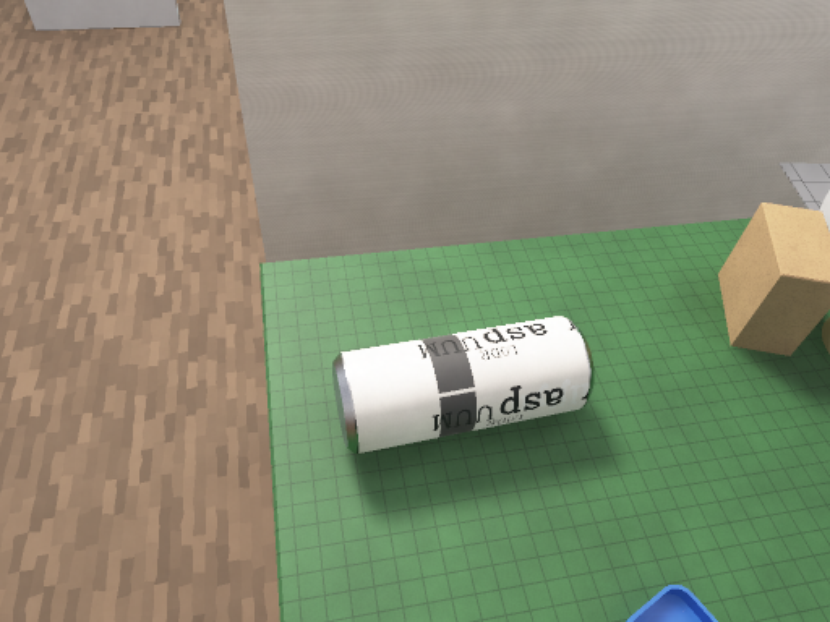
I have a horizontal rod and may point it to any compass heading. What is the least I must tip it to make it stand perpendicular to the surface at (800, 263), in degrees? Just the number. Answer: 90
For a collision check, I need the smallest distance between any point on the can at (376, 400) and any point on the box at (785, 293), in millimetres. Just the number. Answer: 119
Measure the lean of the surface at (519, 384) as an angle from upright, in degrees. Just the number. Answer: 44
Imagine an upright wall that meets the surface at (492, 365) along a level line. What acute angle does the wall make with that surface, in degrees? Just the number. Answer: 71
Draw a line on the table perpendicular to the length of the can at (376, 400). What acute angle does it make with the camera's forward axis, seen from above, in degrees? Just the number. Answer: 14
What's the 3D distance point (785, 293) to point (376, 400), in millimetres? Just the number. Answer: 245
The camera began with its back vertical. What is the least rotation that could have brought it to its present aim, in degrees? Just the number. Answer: 50
